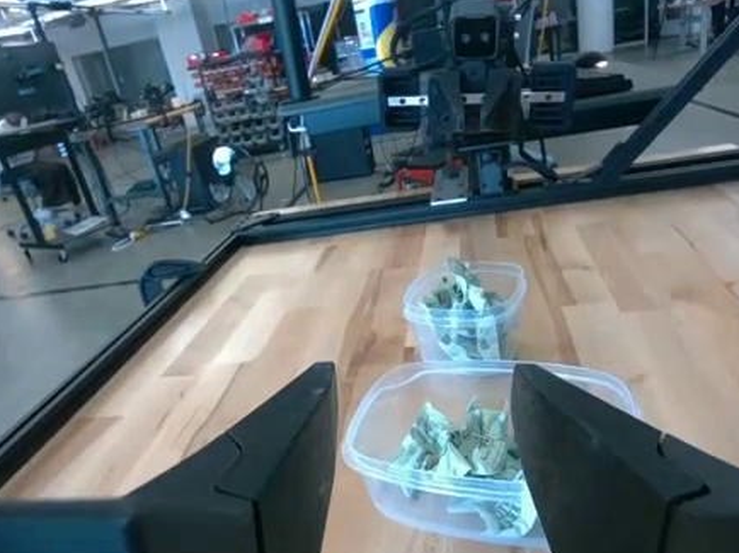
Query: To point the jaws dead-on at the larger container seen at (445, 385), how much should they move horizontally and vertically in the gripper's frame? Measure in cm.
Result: right 2.9 centimeters, down 10.2 centimeters
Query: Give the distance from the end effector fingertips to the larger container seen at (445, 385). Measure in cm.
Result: 21.0 centimeters
